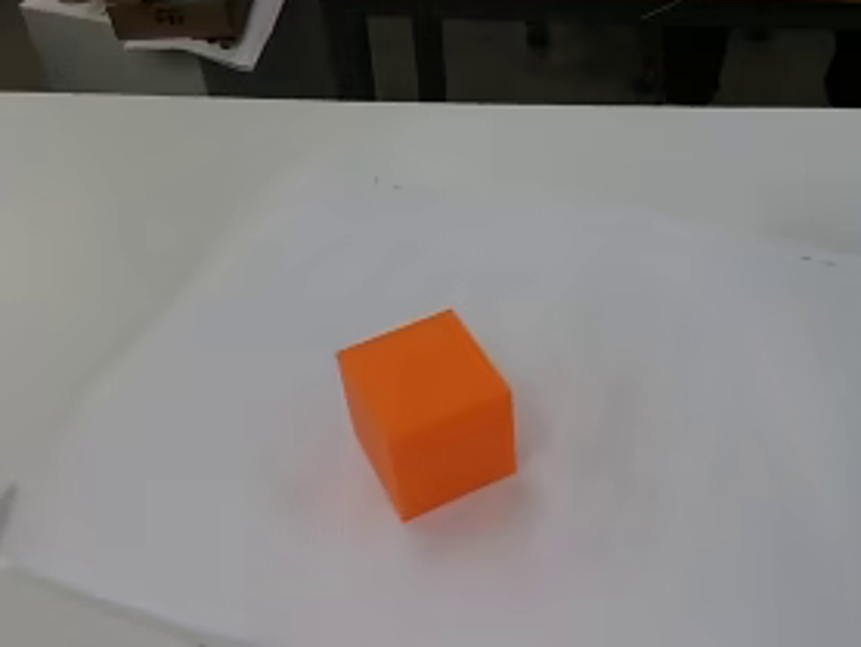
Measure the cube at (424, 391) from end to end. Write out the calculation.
Actual size ≈ 5.5 cm
Endpoints: (397, 328), (469, 493)
Size in pixels = √((469 − 397)² + (493 − 328)²) = 180 px
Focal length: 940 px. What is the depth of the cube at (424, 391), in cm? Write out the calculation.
Depth = focal length × actual size / size in pixels = 940 × 5.5 / 180 = 28.7 cm
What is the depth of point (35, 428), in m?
0.55
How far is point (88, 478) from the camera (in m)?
0.31
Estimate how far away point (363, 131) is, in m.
0.75
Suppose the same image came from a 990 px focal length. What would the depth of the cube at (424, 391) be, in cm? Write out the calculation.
Depth = focal length × actual size / size in pixels = 990 × 5.5 / 180 = 30.2 cm
